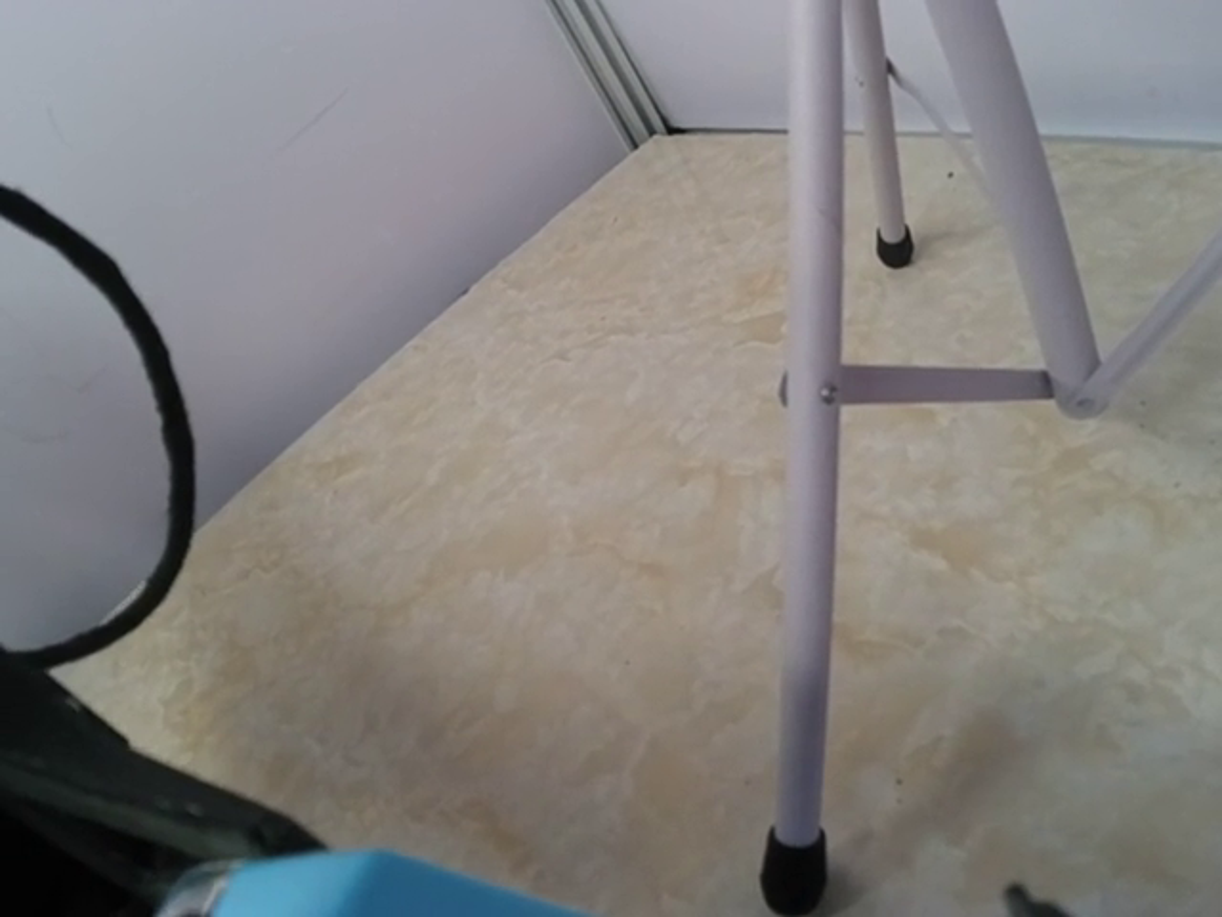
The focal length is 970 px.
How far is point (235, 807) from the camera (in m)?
0.12
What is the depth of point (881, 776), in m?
0.30
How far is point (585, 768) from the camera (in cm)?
36.2
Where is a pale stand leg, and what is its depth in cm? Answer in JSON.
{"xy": [795, 860], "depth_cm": 26.4}
